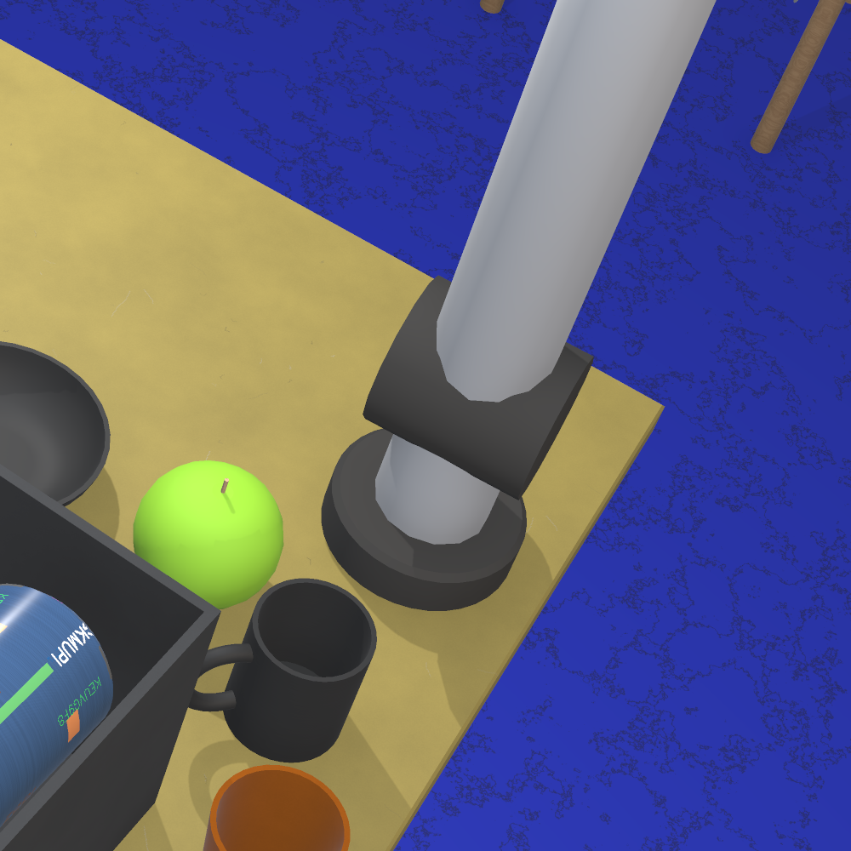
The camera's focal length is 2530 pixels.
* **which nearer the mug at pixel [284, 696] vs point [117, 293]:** the mug at pixel [284, 696]
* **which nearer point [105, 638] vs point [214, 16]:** point [105, 638]
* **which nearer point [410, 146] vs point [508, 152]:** point [508, 152]
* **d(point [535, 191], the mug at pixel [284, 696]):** 1 ft
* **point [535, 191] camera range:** 4 ft
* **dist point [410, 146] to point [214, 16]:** 1 ft
